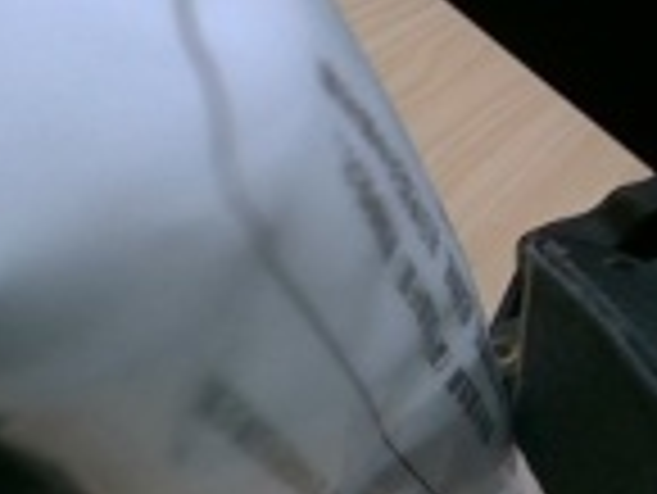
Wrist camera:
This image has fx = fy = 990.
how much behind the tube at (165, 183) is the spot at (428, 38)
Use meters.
0.410

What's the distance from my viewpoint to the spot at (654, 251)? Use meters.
0.178

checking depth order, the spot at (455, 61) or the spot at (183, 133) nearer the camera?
spot at (183, 133)

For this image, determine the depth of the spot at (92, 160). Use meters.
0.074

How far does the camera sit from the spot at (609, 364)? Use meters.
0.084

